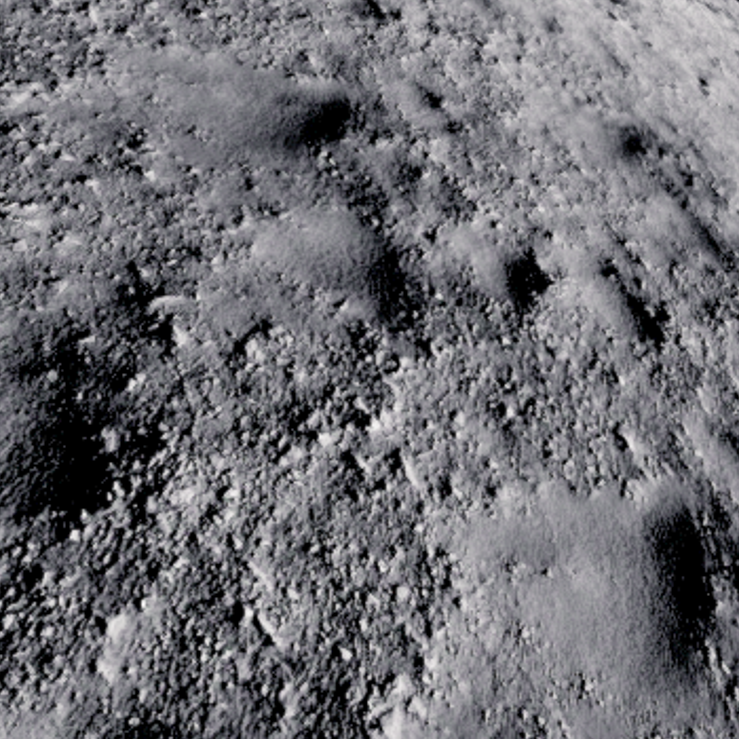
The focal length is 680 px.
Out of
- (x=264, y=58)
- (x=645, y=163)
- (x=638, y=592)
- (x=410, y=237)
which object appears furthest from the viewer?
(x=645, y=163)

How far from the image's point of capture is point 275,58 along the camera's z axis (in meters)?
5.92

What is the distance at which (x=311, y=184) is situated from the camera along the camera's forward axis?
4.83 metres

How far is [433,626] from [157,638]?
112 centimetres

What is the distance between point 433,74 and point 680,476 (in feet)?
14.9

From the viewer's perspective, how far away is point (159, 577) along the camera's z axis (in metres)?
2.62

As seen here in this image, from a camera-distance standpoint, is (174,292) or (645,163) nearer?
(174,292)

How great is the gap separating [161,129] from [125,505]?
9.21 ft

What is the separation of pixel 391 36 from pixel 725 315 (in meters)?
4.04

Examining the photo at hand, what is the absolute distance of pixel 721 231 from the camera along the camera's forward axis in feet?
23.2

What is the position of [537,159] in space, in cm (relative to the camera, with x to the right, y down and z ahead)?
(157, -188, 643)

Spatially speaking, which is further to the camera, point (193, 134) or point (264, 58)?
point (264, 58)

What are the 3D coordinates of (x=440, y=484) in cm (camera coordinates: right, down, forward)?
(37, 60, 337)

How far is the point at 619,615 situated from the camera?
10.3 ft

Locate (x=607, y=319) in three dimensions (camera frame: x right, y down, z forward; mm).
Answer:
(1781, -351, 4967)

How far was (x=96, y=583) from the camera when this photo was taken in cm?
254

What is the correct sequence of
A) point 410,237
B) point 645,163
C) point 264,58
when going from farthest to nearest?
point 645,163 → point 264,58 → point 410,237

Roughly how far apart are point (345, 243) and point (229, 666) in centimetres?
280

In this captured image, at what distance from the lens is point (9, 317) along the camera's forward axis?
331 centimetres

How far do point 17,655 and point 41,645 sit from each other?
0.07m

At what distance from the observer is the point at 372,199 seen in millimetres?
4959

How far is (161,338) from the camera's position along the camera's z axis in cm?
348

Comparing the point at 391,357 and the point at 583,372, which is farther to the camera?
the point at 583,372
